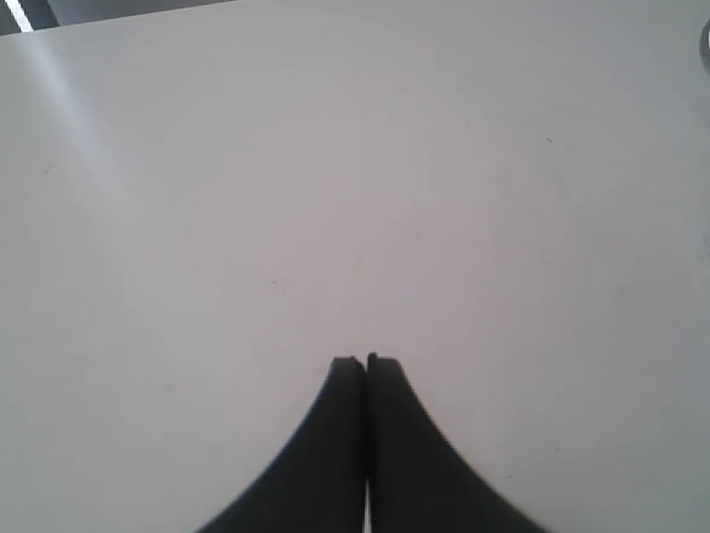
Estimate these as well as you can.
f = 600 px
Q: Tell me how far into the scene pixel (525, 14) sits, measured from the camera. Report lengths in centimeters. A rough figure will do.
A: 54
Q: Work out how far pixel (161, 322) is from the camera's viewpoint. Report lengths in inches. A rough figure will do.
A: 12
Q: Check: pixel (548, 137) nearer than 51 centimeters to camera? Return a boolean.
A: True
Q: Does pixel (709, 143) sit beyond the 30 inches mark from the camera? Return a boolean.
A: False
